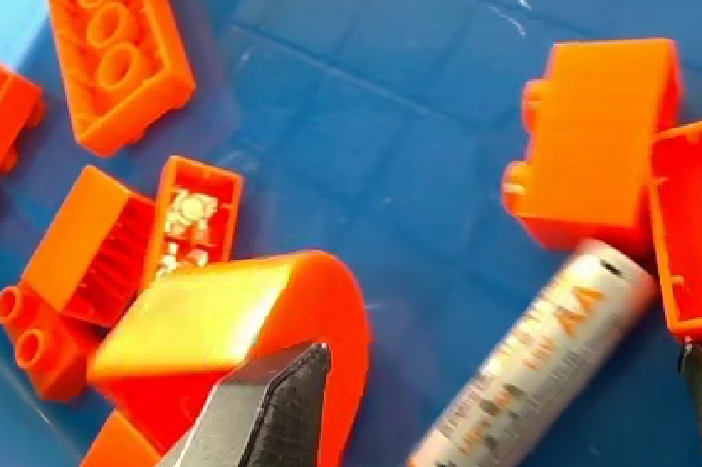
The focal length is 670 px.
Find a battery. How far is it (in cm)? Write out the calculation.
Pixel: (550, 353)
Endpoints: (495, 349), (565, 405)
Span in pixels = √((565 - 495)² + (405 - 349)²) = 90 px
Real span ≈ 1.5 cm
Depth = focal length · real span / span in pixels = 670 · 1.5 / 90 = 11.2 cm
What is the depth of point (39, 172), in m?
0.194
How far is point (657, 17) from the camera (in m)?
0.128
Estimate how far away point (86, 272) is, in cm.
15.0
